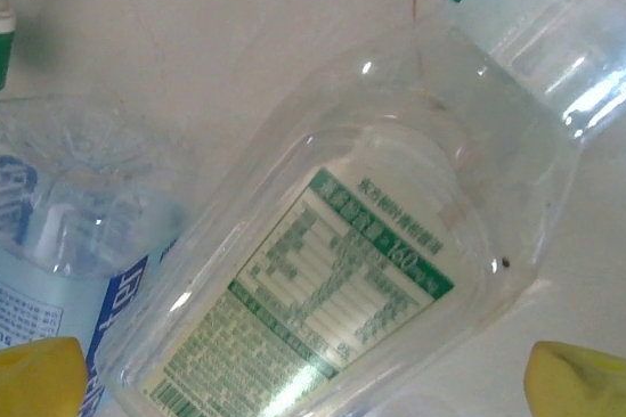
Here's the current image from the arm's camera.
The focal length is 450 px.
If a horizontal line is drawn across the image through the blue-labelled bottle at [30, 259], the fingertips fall below it.
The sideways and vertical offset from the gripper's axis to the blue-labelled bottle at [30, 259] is 6.7 centimeters to the left and 1.2 centimeters up.
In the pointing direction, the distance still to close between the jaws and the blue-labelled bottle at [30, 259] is 2.0 centimeters.
